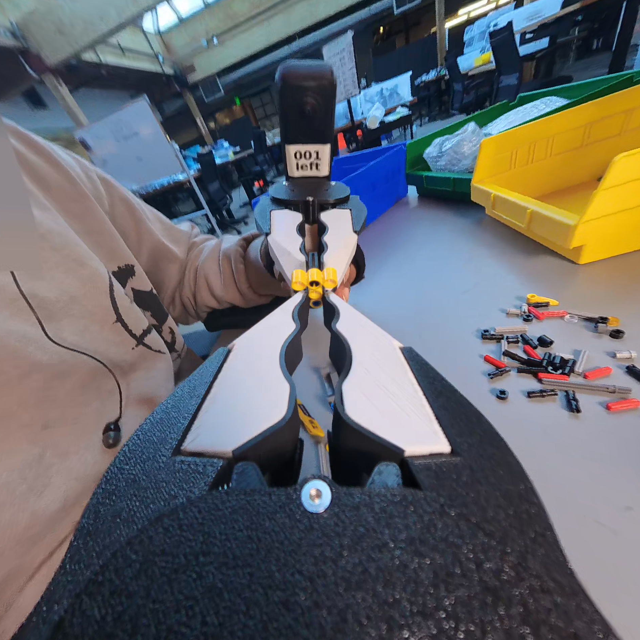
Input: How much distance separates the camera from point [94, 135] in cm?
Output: 259.3 cm
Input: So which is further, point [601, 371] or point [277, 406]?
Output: point [601, 371]
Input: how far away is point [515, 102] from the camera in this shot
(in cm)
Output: 57.7 cm
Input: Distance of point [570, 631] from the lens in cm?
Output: 3.8 cm
